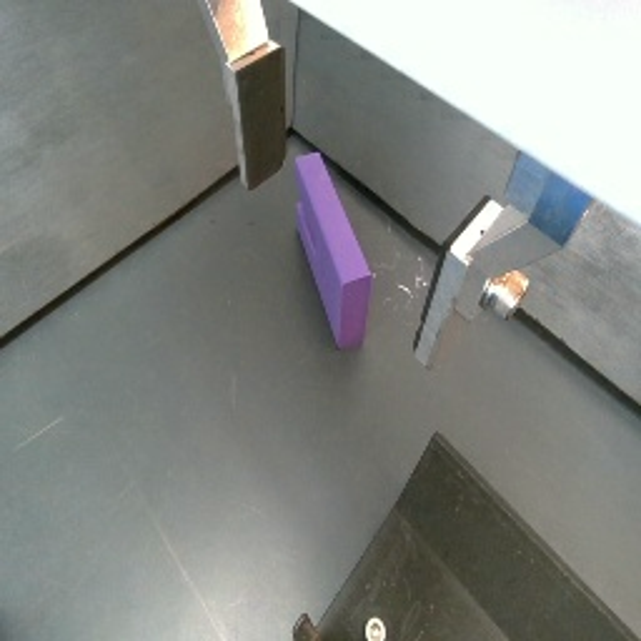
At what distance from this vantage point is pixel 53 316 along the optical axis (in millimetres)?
290

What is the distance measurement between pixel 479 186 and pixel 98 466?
0.988 feet

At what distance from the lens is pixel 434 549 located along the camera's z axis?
0.209m

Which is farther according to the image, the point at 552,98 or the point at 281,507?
the point at 281,507

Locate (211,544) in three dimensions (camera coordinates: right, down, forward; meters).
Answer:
(-0.057, 0.093, 0.218)

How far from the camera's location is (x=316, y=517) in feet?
0.737

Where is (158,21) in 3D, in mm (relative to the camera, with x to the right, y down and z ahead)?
(-126, -185, 317)

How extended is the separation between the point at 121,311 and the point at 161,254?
4.9 centimetres

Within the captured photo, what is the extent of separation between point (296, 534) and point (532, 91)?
0.201 meters

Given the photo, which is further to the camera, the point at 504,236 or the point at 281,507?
the point at 281,507

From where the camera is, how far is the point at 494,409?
25.6 cm

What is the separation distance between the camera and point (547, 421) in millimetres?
252

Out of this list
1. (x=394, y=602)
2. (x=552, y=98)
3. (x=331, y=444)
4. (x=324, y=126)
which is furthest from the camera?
(x=324, y=126)

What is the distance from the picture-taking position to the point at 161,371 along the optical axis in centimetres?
26.9

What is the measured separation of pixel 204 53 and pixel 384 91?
6.24 inches

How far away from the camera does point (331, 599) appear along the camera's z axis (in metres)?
0.205

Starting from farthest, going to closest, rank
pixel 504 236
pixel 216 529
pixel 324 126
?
pixel 324 126
pixel 216 529
pixel 504 236

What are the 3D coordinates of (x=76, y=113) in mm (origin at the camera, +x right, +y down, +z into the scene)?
(-177, -118, 290)

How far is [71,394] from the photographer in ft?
0.855

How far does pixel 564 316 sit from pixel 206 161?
296 mm

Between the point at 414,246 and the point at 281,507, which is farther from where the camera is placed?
the point at 414,246

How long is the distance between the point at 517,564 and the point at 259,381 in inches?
6.54

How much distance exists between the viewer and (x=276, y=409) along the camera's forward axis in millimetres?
256
